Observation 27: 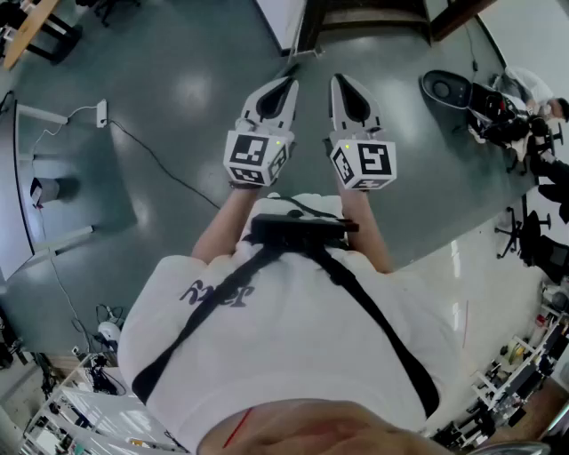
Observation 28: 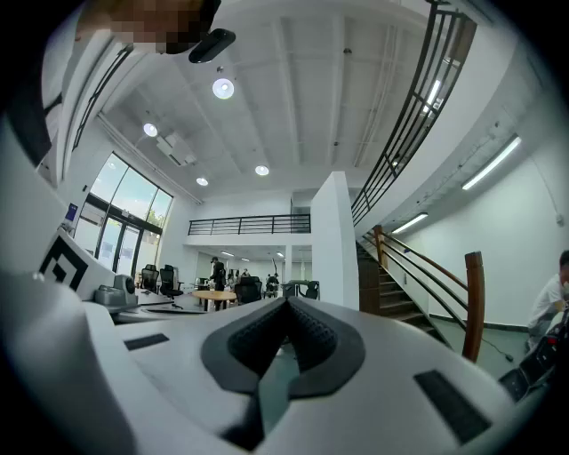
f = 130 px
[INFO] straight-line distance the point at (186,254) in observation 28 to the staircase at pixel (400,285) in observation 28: 851cm
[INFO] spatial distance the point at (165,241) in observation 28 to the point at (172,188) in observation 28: 265cm
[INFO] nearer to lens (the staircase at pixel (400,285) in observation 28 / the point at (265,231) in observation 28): The staircase at pixel (400,285) in observation 28
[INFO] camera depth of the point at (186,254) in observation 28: 614cm
